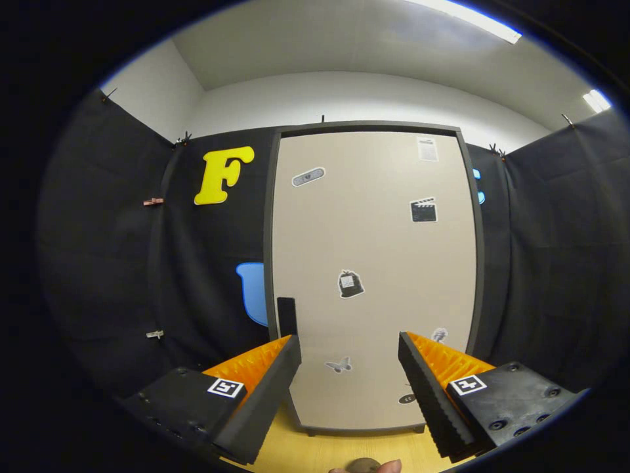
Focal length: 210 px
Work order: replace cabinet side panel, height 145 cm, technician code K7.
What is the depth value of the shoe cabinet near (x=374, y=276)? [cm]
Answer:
approximately 30.5 centimeters
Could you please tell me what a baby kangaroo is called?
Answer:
A joey
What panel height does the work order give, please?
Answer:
145 cm
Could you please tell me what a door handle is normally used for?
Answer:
Opening and closing a door
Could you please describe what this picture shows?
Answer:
A gripper with two dark jaws and orange parts faces a tall beige cabinet with a dark frame and several stickers, with black curtains around it.
